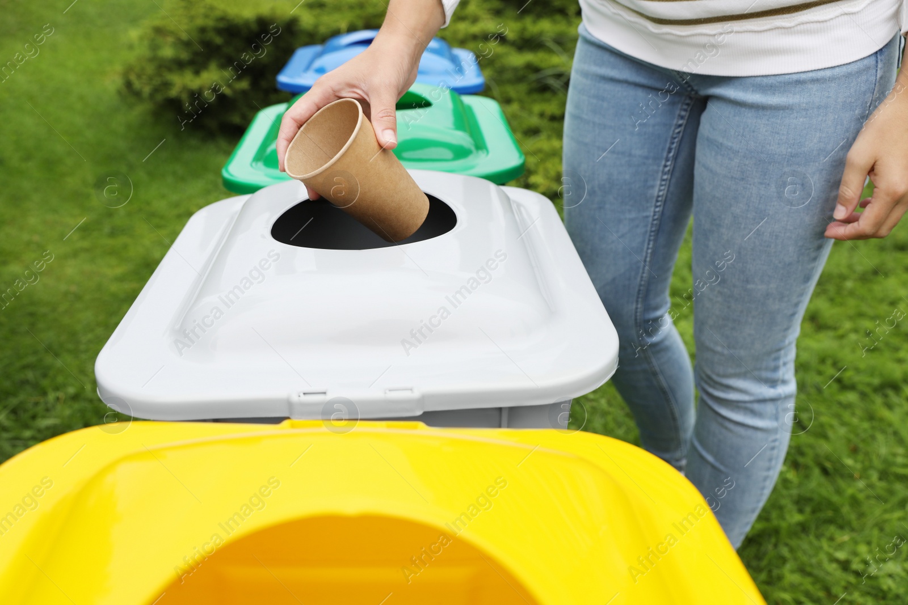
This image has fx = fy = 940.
Which is closer: the green bin lid seen at x=420, y=139, the white recycling bin seen at x=364, y=316?
a) the green bin lid
b) the white recycling bin
b) the white recycling bin
Distance from the white recycling bin seen at x=364, y=316 to the green bin lid seen at x=420, y=139?
a) 89 cm
b) 62 cm
c) 43 cm
d) 30 cm
c) 43 cm
